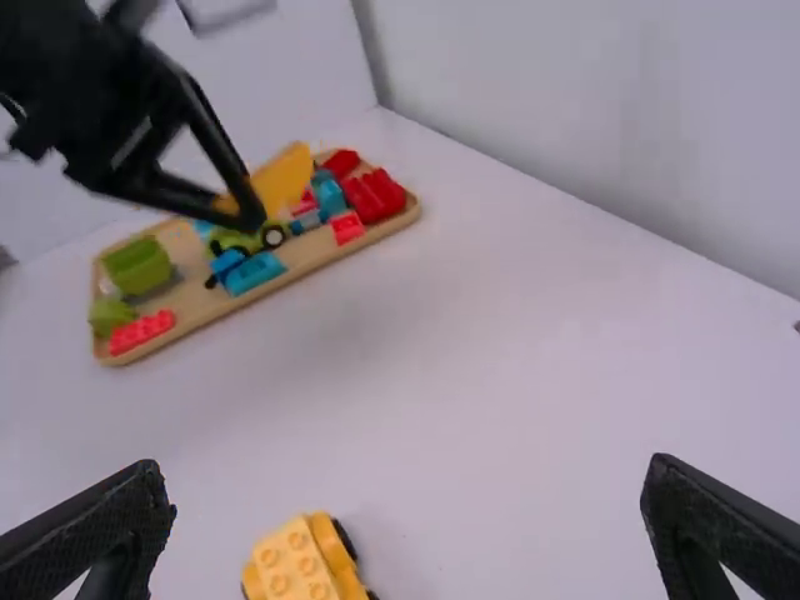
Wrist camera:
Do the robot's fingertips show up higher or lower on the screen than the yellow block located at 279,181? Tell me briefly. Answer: In the frame, the robot's fingertips appear lower than the yellow block located at 279,181.
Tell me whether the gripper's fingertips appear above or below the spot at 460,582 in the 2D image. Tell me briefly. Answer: In the 2D image, the gripper's fingertips are above the spot at 460,582.
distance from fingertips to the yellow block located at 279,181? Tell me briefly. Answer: Looks like 8.4 inches.
